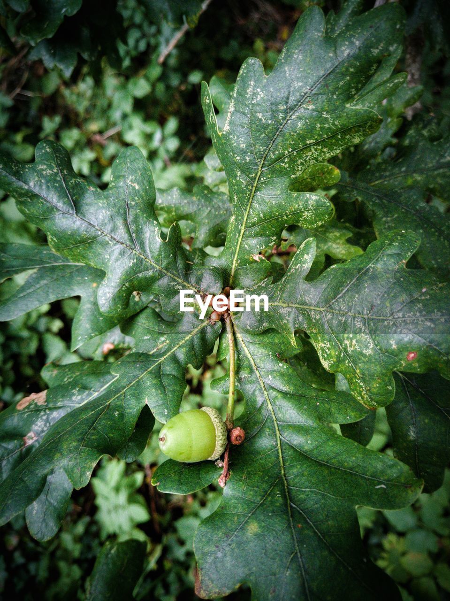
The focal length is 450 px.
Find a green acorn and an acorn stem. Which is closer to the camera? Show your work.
Green acorn: at (194, 435), depth ≈ 14.9 cm
Acorn stem: at (231, 374), depth ≈ 17.3 cm
Comparison: 14.9 < 17.3
Answer: green acorn
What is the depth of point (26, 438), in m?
0.189
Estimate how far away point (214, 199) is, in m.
0.226
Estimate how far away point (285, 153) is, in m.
0.166
